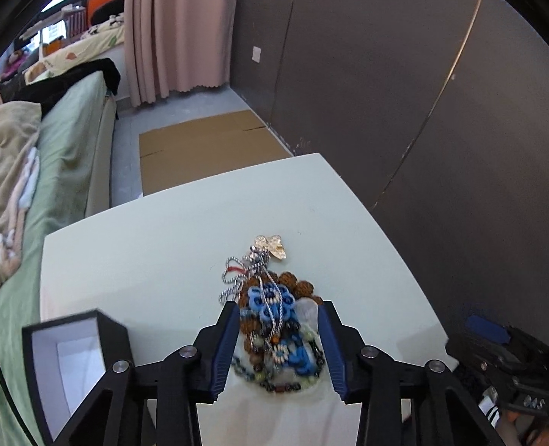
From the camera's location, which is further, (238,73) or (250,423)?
(238,73)

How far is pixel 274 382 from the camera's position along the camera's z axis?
15.8 cm

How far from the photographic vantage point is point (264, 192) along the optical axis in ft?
0.965

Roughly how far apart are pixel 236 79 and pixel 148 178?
0.980 metres

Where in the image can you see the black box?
(74, 366)

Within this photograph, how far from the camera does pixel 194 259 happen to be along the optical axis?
0.229m

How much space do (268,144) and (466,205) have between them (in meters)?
0.905

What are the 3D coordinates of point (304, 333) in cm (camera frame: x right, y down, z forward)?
(2.4, 8.9, 17.4)

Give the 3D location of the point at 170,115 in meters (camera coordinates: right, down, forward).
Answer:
(-0.627, -0.665, 1.220)

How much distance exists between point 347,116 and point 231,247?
0.658 m

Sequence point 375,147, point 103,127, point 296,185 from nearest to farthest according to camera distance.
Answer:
point 296,185
point 375,147
point 103,127

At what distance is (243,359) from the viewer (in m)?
0.176

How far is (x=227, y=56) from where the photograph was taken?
1272 mm

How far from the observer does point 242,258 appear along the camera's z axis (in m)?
0.235

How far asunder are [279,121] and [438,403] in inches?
46.80

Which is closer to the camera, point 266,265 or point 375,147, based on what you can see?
point 266,265

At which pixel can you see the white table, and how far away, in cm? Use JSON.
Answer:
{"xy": [154, 256], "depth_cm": 22.4}

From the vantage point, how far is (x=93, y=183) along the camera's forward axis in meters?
0.514

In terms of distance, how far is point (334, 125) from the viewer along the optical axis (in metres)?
0.764
